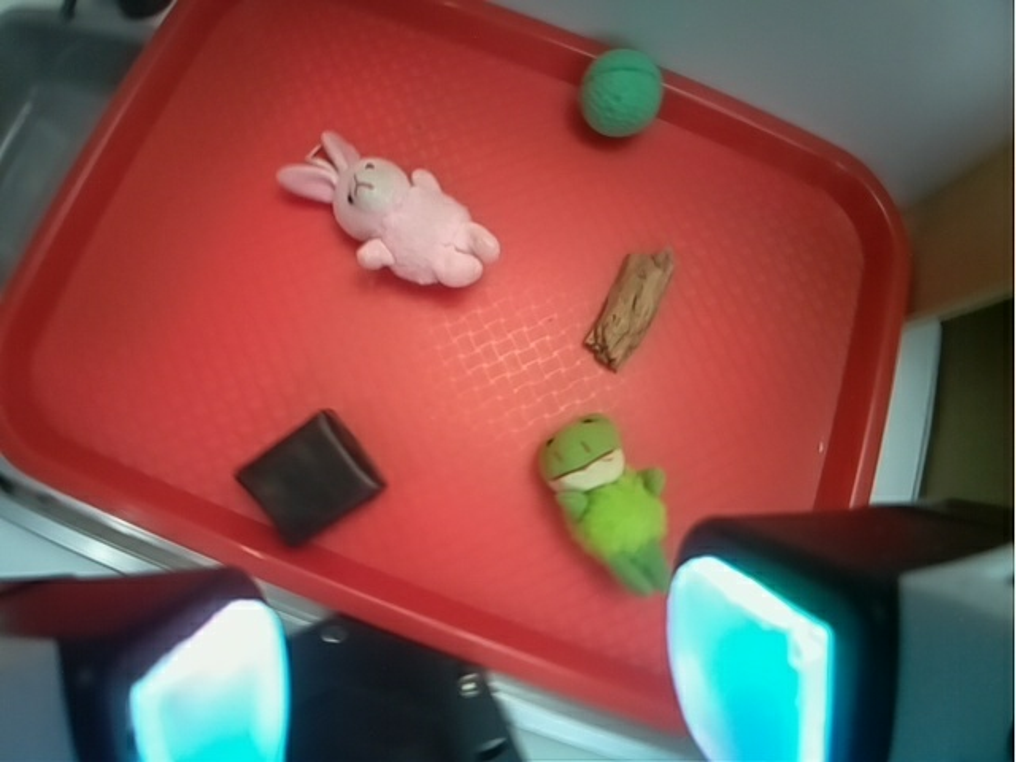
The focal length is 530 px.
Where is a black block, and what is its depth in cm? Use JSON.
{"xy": [310, 473], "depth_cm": 23.4}
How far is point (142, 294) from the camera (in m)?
0.258
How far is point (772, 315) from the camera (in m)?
0.286
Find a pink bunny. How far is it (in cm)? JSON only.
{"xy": [397, 213], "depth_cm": 25.4}
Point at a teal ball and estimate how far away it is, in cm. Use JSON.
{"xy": [618, 91], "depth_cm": 26.8}
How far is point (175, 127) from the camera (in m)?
0.271
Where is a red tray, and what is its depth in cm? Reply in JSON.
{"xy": [143, 413], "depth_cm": 24.9}
